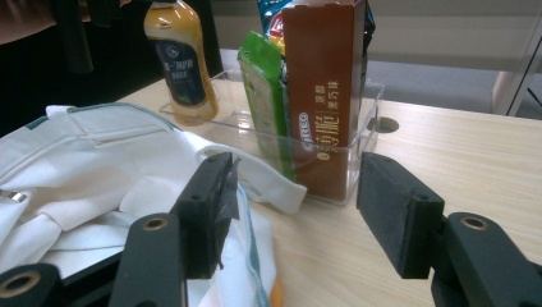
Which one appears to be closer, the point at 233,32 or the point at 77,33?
the point at 77,33

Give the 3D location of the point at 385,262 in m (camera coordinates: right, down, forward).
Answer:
(0.100, 0.095, 0.243)

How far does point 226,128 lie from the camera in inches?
12.98

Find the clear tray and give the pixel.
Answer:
[357, 137]

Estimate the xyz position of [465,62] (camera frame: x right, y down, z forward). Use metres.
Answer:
(0.921, -0.434, 1.301)

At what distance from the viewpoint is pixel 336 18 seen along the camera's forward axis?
195 millimetres

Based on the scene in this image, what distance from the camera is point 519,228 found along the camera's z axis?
0.255 m

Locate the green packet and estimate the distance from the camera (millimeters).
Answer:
(269, 96), 268 millimeters

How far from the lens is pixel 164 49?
0.298 meters

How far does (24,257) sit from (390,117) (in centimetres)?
48.4

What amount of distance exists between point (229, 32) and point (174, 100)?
67.58 inches

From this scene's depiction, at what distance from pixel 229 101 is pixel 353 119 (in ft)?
1.004

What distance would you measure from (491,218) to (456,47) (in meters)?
1.336

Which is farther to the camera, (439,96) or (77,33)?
(439,96)

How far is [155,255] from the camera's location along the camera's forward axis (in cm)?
5.8

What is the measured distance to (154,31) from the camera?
0.951 ft

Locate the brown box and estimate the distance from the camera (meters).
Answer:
(324,90), 0.231 meters

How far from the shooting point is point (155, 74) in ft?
4.826

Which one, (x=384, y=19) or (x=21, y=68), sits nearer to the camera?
(x=21, y=68)

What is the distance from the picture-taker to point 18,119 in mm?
1031
